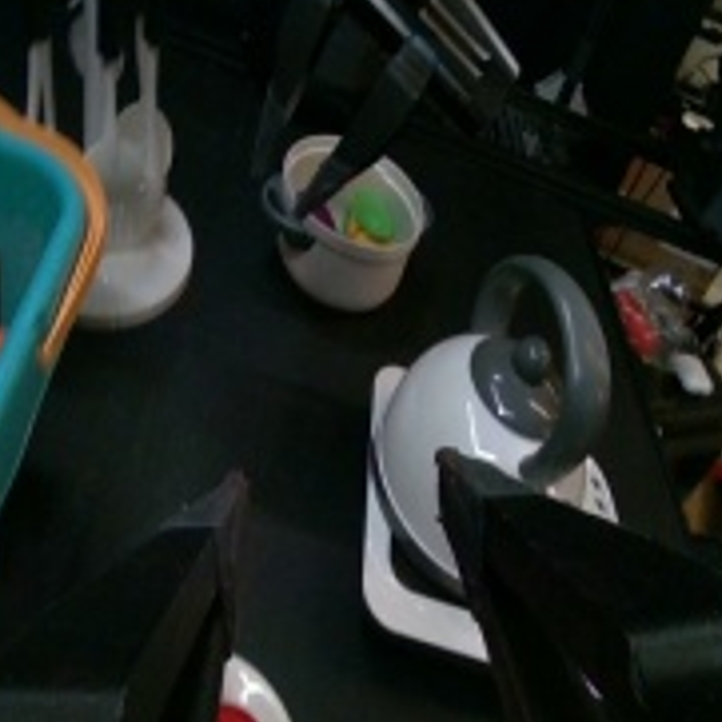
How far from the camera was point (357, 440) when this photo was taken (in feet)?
1.39

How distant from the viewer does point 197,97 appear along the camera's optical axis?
0.59m

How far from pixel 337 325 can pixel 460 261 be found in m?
0.16

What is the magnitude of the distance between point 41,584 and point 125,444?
0.255 feet

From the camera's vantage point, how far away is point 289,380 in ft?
1.42

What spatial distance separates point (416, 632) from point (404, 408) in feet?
0.30

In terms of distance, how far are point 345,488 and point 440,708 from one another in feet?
0.37

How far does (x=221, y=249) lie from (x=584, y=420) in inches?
11.50

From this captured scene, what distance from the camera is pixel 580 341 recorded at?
1.021 feet

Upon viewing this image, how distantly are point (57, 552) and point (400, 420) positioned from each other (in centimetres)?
19.0

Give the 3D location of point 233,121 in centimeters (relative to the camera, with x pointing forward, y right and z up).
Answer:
(58.4, -11.9, 16.7)

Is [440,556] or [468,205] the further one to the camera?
[468,205]

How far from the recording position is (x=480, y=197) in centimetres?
65.8

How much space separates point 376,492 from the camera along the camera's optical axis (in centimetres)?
36.2

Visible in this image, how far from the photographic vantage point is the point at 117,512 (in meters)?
0.34

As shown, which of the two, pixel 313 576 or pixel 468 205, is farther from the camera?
pixel 468 205

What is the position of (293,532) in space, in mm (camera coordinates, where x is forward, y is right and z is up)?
(365, -40, -76)

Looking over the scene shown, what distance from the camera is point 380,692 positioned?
0.33 m

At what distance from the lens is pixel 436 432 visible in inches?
13.22

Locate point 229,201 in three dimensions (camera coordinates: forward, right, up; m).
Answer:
(0.517, -0.109, 0.099)
